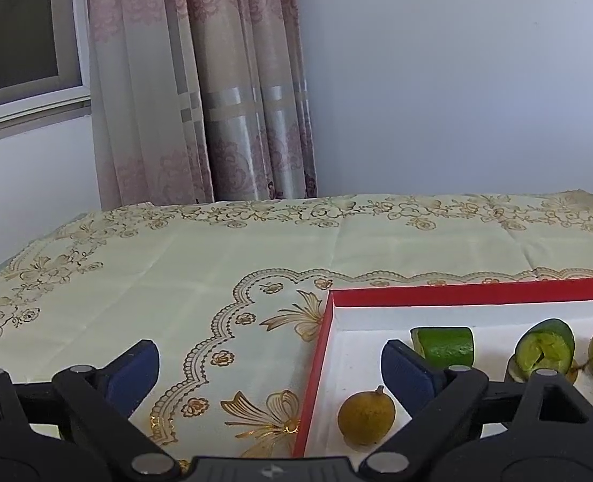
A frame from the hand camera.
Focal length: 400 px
what is distance of the point at (68, 325) to the camera
Answer in a sentence.
The distance between the lens and the point at (68, 325) is 32.9 cm.
Report the depth value at the point at (589, 382). Tell me briefly.
The point at (589, 382) sits 20.1 cm from the camera.
Camera-to-point at (217, 233) range? Answer in a sentence.
In this image, the depth of the point at (217, 233) is roughly 50.6 cm.
How far is the point at (217, 233) from the point at (579, 116)? Answer in a sentence.
The point at (217, 233) and the point at (579, 116) sit about 104.4 cm from each other.
From the camera's point of view, is the point at (579, 116) or the point at (426, 409) farther away? Answer in a sentence.
Between the point at (426, 409) and the point at (579, 116), the greater distance from the camera belongs to the point at (579, 116).
Which object has the greater depth, the point at (582, 152) or the point at (317, 144)? Answer in a sentence.
Depth comparison of the point at (582, 152) and the point at (317, 144): the farther is the point at (317, 144).
